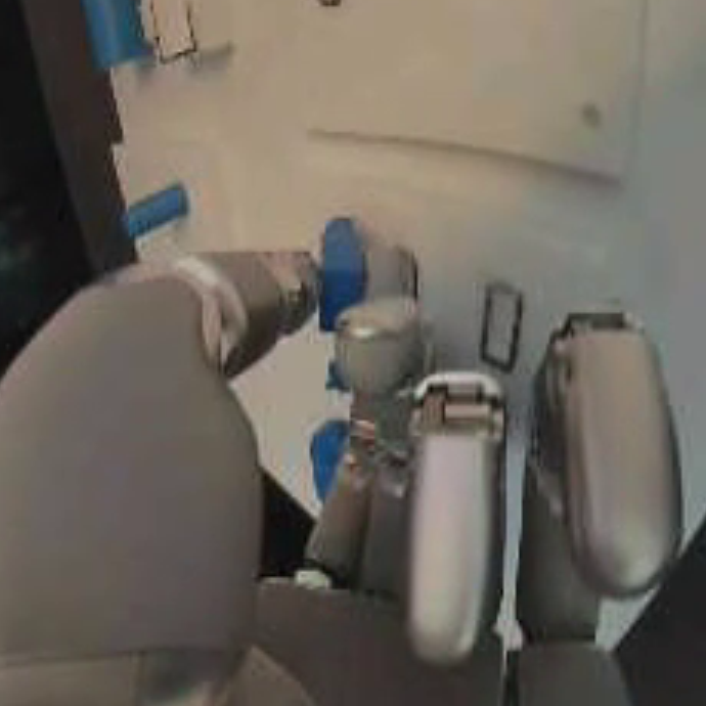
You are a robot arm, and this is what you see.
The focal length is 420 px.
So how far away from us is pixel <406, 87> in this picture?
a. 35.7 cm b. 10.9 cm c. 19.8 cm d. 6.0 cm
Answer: b. 10.9 cm
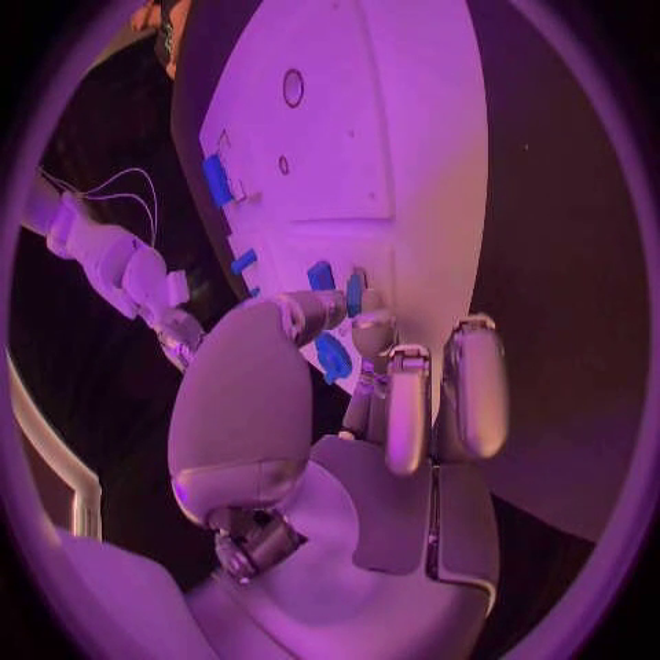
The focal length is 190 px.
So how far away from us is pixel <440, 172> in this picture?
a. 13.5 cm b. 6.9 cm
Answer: b. 6.9 cm
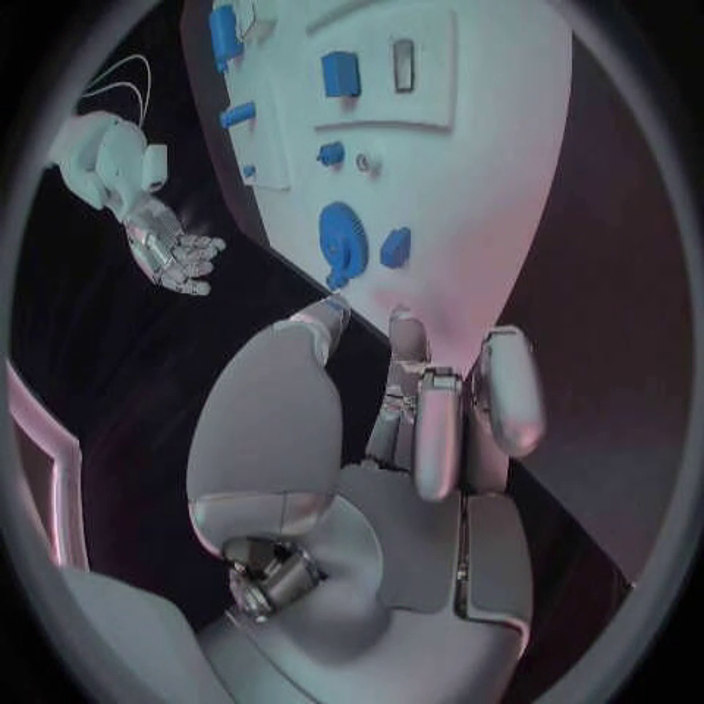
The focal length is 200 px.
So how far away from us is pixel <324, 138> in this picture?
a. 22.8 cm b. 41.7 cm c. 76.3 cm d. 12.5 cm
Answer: d. 12.5 cm
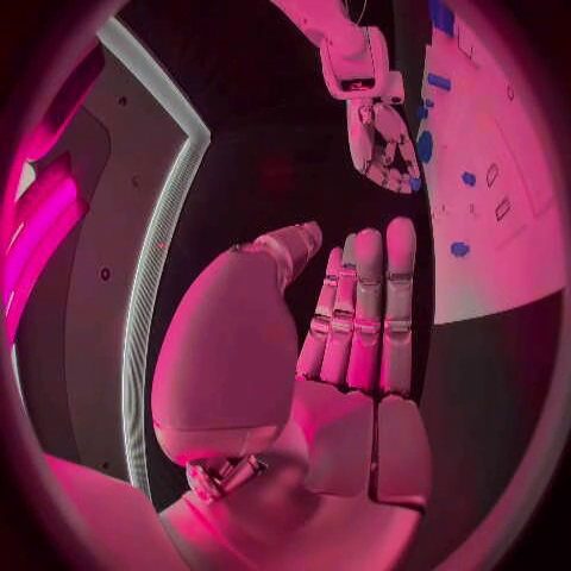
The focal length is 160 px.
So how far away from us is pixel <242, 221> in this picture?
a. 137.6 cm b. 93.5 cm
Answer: b. 93.5 cm
